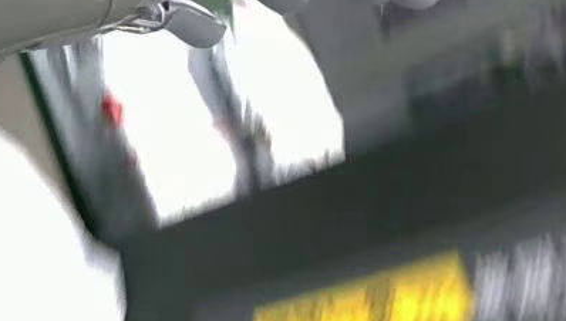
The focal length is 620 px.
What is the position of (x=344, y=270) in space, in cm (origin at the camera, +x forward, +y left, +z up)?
(24.1, -2.4, -4.3)

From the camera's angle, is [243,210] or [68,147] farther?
[68,147]

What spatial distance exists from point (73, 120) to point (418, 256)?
10.51 inches

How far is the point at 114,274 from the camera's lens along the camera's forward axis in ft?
0.960

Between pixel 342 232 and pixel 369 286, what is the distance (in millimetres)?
23

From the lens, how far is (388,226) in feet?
0.758

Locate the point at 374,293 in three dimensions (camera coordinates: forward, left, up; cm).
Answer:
(23.7, -3.5, -5.1)

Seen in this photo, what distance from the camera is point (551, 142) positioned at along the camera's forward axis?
203 millimetres

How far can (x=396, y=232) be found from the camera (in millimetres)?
230

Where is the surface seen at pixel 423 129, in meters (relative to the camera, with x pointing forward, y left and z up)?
(0.220, -0.050, 0.011)

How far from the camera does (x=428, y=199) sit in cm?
22.3

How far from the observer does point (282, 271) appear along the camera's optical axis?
0.253 m

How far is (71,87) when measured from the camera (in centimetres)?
40.5

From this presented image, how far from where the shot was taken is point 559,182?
203 mm

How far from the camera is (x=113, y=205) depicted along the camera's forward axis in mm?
404

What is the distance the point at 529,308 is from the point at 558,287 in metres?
0.013

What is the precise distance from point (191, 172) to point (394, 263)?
0.221m

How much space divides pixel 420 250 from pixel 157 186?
0.706 feet

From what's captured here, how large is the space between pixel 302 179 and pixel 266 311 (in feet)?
0.194
